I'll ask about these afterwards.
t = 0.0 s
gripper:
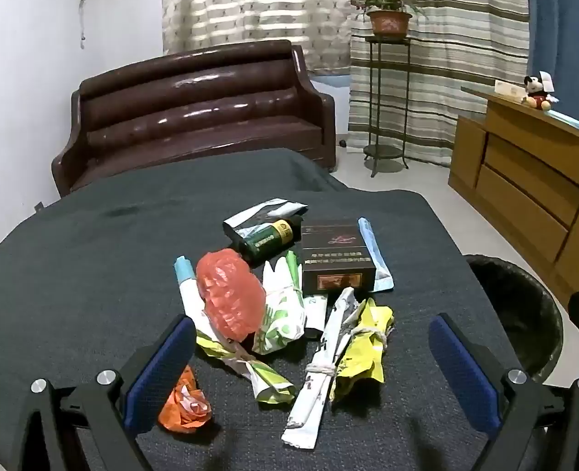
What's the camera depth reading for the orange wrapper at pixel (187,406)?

11.9cm.

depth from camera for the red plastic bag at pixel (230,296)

14.8cm.

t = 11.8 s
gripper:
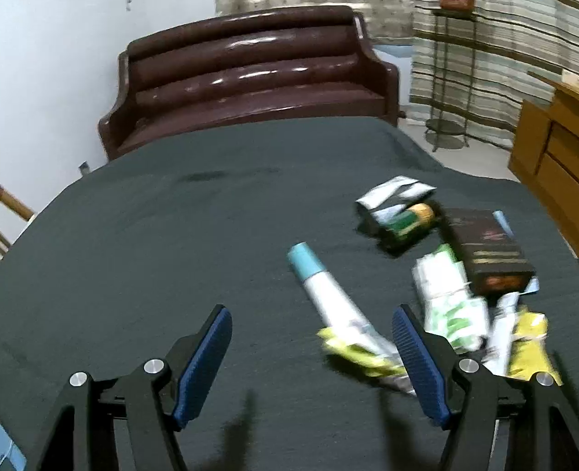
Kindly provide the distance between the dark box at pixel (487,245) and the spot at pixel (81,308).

34.4cm.

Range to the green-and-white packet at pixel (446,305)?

14.4cm.

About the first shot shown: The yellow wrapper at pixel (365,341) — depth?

15.2cm.

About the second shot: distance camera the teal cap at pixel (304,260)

20.4cm.

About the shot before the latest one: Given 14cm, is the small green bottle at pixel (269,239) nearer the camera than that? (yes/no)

No.

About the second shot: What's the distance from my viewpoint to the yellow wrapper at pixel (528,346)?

11.6cm.

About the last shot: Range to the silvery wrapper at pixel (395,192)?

23.4cm.

